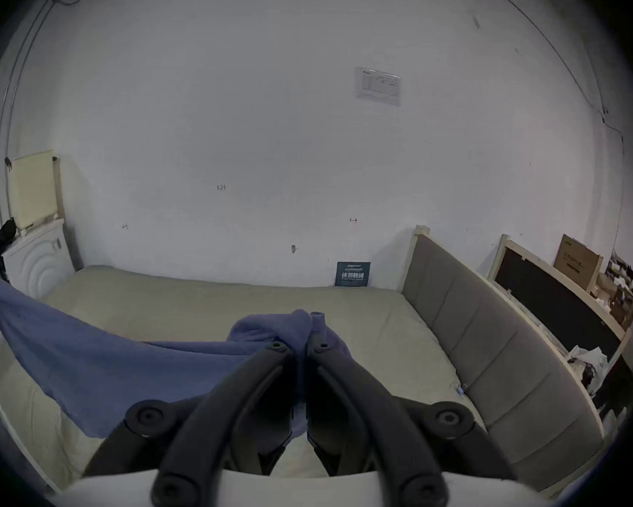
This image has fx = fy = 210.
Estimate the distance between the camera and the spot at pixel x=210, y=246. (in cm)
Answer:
93.3
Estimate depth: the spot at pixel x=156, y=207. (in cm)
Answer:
82.2
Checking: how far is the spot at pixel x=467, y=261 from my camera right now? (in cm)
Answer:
111.6
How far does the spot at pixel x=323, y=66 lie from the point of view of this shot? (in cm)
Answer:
64.1
